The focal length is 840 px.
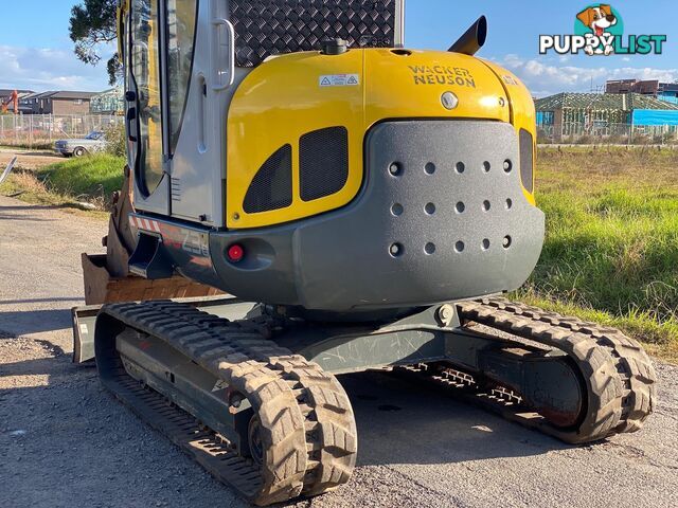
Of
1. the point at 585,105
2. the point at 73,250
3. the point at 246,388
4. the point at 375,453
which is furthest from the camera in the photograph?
the point at 585,105

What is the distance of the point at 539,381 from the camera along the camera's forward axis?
507 centimetres

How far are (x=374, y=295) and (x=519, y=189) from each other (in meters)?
0.98

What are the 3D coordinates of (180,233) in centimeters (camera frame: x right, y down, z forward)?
(-91, -12, 486)

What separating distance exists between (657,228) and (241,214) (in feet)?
22.7

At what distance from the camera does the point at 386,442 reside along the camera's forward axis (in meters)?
4.90

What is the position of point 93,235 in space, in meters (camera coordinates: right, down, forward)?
(-3.93, -0.30, 13.49)

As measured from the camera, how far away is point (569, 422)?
4.89 meters

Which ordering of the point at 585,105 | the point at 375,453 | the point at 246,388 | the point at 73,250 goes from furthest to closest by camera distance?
the point at 585,105
the point at 73,250
the point at 375,453
the point at 246,388

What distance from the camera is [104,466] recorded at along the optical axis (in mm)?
4535

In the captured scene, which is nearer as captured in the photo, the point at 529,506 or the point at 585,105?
the point at 529,506

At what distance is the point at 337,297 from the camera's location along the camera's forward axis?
427 centimetres

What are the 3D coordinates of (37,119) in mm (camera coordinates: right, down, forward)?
(-19569, -8770, 54719)

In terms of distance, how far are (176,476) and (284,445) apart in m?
0.96

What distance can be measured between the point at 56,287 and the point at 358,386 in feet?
15.9

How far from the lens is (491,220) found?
4.37 metres

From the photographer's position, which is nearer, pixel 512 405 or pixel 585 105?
pixel 512 405

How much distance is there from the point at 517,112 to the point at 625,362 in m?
1.54

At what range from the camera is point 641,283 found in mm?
8773

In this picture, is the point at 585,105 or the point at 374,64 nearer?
the point at 374,64

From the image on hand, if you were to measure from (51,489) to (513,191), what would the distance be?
2821 millimetres

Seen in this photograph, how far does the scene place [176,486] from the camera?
4.26 metres

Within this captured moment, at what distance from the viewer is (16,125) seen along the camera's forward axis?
54188 mm
